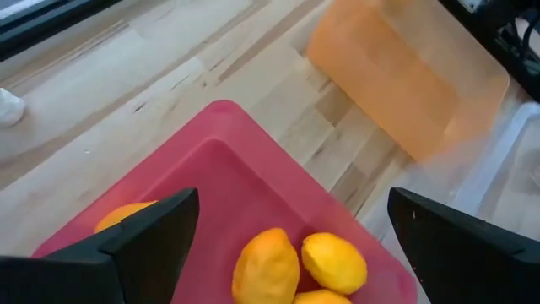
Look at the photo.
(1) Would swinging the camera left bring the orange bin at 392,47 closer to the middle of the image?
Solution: no
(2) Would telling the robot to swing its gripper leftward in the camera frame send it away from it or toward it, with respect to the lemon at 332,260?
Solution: away from it
